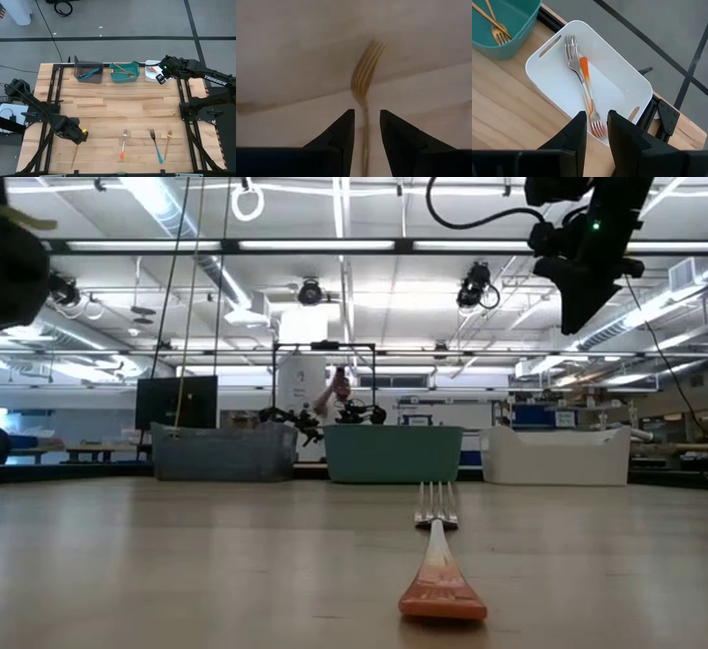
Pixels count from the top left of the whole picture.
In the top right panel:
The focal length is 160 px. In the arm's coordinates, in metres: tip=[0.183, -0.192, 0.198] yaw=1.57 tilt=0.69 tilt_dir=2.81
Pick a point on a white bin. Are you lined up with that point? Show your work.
White bin: at (634, 80)
Where the gripper would land, going straight down: (560, 128)
Offset right in the picture ~ 0.128 m
Offset up in the picture ~ 0.089 m
Picture right, in the arm's axes = (cos(yaw), sin(yaw)) = (cos(1.57), sin(1.57)) = (0.001, 1.000)
Picture up, in the arm's axes = (-sin(yaw), cos(yaw)) = (-1.000, 0.001)
Move = offset right * picture right + offset up * picture up = 0.128 * (0.001, 1.000) + 0.089 * (-1.000, 0.001) = (-0.089, 0.128) m
New position = tip + move = (0.183, -0.192) + (-0.089, 0.128) = (0.094, -0.064) m
Distance to move = sqrt((-0.089)**2 + 0.128**2) = 0.156 m
Lined up (within 0.02 m)? 0.156 >= 0.02, so no
